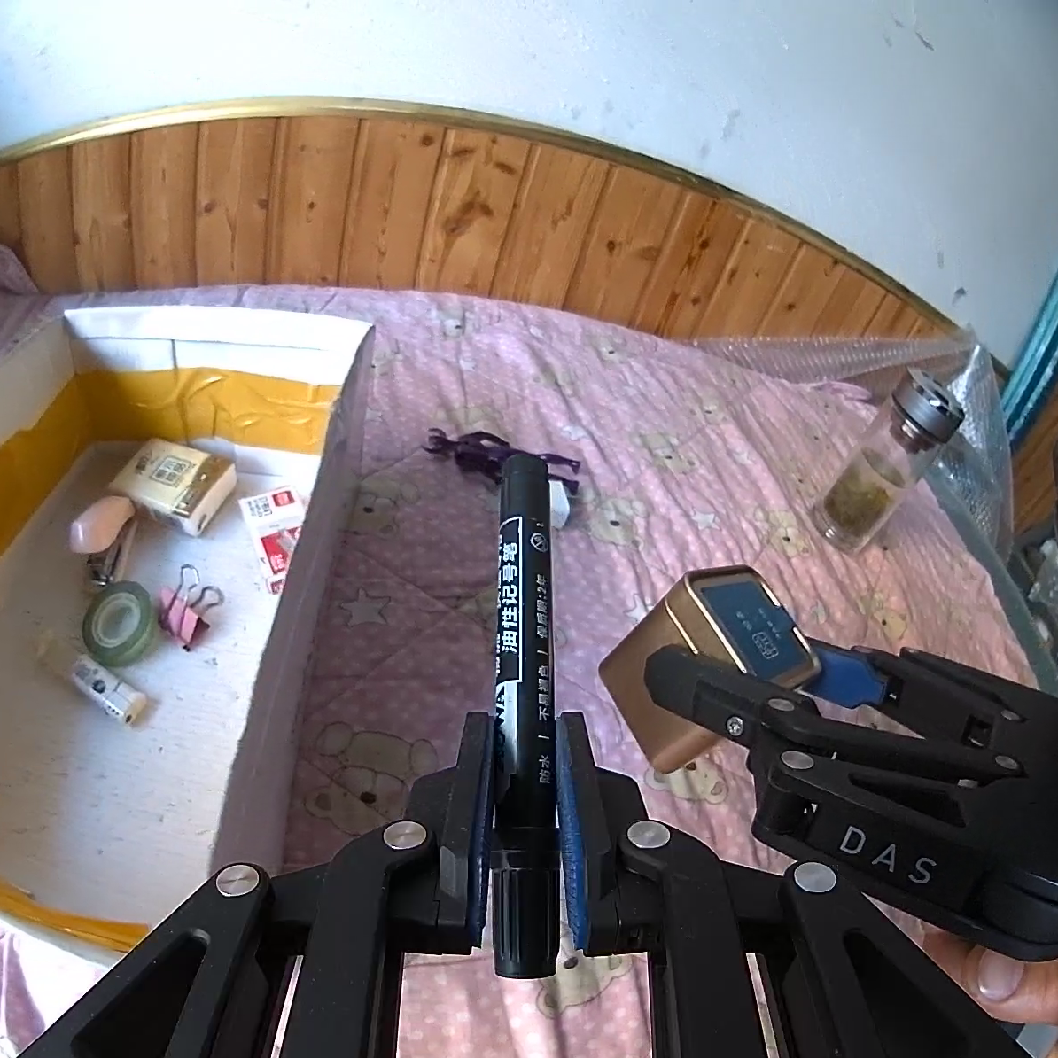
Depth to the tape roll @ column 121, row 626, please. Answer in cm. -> Estimated at 23.9 centimeters.
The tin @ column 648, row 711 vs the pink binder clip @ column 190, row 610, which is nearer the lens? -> It looks like the tin is nearer.
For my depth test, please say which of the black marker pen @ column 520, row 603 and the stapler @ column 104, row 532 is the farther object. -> It would be the stapler.
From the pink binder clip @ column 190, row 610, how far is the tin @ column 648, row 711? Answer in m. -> Around 0.231 meters.
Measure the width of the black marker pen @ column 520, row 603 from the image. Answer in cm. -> Somewhere near 1.3 centimeters.
